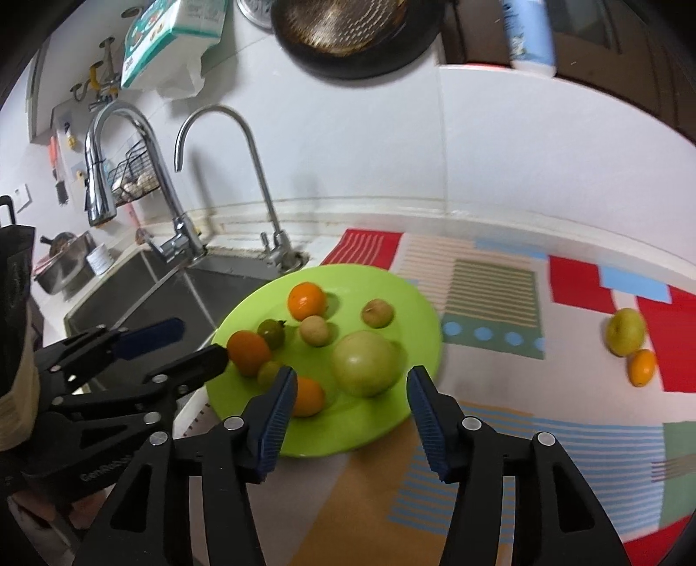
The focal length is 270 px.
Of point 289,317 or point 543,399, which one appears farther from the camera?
point 289,317

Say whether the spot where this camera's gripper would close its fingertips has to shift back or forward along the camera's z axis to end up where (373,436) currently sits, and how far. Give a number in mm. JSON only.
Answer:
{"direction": "forward", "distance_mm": 34}

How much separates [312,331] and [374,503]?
0.154 metres

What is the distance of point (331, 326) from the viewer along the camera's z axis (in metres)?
0.267

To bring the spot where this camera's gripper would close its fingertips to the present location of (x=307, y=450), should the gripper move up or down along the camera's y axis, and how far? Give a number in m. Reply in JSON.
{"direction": "down", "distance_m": 0.066}

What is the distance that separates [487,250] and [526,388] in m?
0.197

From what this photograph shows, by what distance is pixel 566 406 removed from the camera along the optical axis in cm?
15.7

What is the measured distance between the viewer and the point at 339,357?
19.1 centimetres

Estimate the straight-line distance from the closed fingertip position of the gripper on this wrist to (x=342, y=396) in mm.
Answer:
84

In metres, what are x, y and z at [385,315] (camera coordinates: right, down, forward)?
(0.031, 0.014, 0.246)

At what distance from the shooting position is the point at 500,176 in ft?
0.912

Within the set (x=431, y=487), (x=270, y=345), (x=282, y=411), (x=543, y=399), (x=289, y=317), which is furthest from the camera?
(x=289, y=317)

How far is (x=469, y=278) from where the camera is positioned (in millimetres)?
296

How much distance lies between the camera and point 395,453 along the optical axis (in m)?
0.167

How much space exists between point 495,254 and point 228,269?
0.435m

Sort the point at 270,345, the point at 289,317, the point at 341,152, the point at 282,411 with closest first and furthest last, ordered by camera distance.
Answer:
the point at 282,411, the point at 270,345, the point at 289,317, the point at 341,152

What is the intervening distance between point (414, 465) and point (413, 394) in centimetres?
9.2

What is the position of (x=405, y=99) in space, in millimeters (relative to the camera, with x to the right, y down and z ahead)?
(67, -251, 262)

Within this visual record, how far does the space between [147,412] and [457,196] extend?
38.2 centimetres

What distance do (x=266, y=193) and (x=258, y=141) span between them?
0.146 meters

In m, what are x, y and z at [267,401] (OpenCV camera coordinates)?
(-0.031, 0.037, 0.091)

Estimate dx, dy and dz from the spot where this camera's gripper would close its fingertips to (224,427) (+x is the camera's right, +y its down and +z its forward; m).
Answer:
(-0.042, 0.004, -0.058)

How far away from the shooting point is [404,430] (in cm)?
18.0

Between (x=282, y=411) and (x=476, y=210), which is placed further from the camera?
(x=476, y=210)

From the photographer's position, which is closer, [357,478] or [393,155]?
[357,478]

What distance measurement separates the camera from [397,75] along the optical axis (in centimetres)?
24.2

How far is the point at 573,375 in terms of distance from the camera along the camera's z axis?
175 millimetres
